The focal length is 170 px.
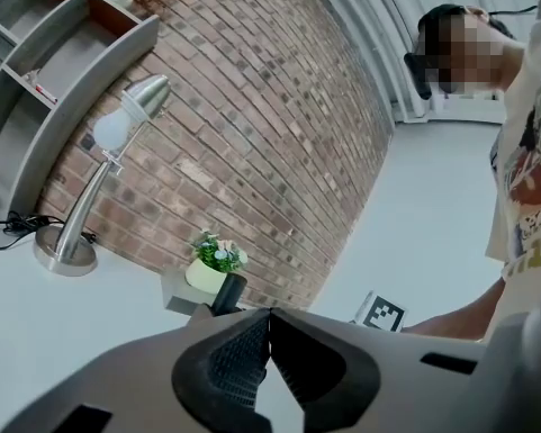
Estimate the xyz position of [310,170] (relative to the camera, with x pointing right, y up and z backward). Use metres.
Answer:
(0.196, 0.225, -0.803)

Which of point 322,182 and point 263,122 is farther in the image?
point 322,182

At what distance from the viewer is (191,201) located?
1.712 ft

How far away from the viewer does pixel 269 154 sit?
65.5 centimetres

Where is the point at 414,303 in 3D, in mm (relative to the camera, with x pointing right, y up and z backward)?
(798, -464, -700)

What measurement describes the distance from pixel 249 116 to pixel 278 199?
347 mm

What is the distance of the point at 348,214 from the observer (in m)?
1.08

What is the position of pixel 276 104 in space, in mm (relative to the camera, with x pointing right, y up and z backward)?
(23, 456, -625)

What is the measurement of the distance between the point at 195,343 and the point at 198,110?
0.60m

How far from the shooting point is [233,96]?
524 millimetres

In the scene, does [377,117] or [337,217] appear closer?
[337,217]

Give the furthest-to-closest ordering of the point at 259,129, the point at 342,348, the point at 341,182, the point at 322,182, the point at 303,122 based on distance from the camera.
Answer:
the point at 341,182
the point at 322,182
the point at 303,122
the point at 259,129
the point at 342,348

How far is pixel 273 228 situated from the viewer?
0.74 m

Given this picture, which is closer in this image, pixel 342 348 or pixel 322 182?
pixel 342 348

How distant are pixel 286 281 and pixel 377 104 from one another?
1514mm

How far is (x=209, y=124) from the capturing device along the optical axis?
0.50 m

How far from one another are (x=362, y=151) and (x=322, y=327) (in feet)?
4.16

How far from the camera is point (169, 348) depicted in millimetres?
54

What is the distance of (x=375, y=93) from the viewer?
1088mm

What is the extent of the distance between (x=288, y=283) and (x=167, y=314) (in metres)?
0.65

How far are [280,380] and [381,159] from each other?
63.13 inches

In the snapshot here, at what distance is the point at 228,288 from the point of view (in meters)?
0.29

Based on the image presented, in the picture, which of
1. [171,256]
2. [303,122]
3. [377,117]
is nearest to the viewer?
[171,256]
